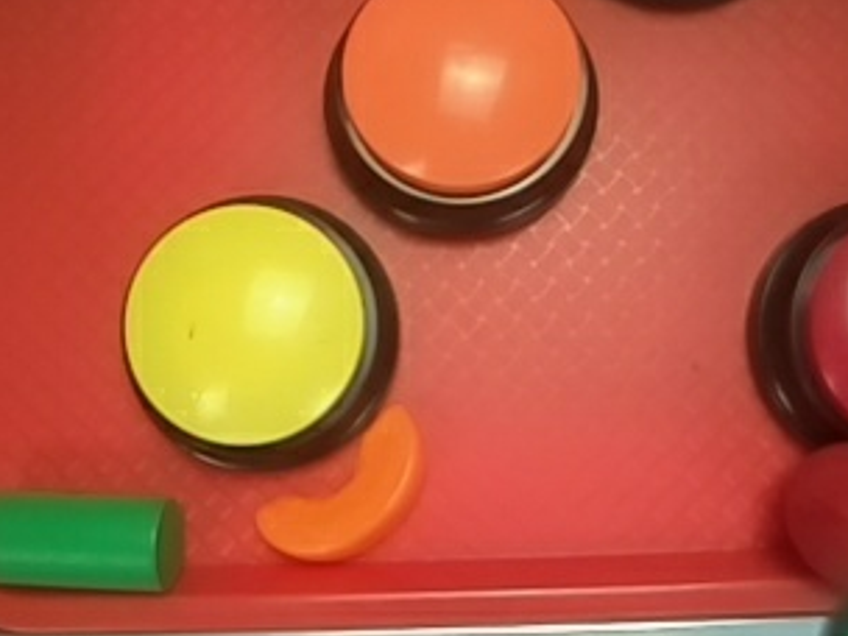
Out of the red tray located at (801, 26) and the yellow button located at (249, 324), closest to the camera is the yellow button.
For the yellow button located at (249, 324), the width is 2.7 inches.
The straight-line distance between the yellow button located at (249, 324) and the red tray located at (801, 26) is 8.1 inches.
